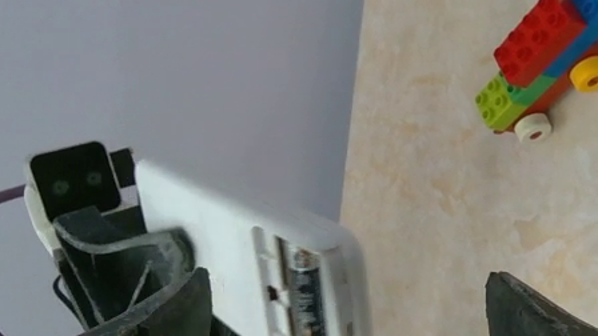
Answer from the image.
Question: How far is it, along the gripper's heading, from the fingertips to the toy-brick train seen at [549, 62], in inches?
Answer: 10.3 in.

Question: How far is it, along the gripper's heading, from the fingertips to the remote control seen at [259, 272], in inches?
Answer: 0.7 in.

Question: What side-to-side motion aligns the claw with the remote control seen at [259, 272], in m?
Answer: 0.028 m left.

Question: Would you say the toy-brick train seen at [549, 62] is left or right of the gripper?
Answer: Right.

